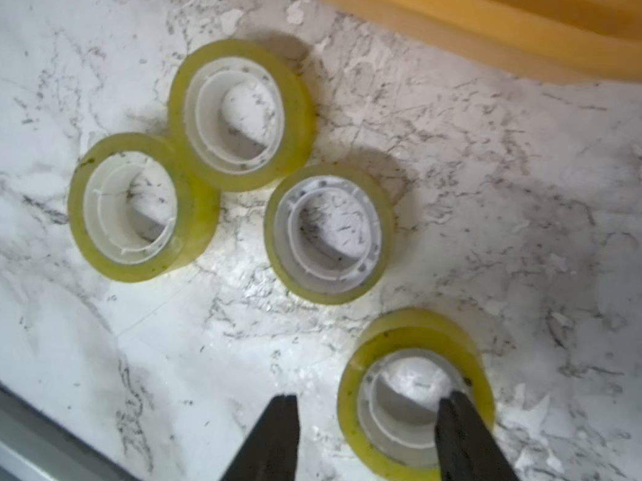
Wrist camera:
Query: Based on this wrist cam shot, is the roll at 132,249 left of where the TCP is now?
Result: yes
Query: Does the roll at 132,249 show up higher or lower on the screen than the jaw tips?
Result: higher
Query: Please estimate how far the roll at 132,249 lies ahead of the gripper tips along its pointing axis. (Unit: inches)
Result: 2.3 inches
